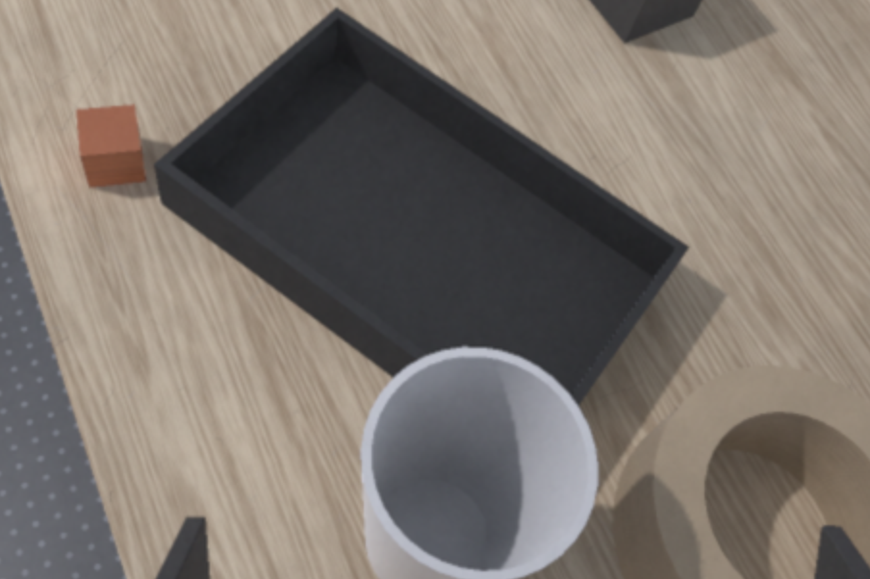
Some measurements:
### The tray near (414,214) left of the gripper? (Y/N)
Y

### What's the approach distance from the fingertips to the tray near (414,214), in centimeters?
Approx. 29.9 cm

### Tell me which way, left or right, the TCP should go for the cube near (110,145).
Left

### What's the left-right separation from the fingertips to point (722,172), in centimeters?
Right by 12.6 cm

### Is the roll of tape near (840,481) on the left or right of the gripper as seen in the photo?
Right

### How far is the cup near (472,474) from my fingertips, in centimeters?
Approx. 21.9 cm

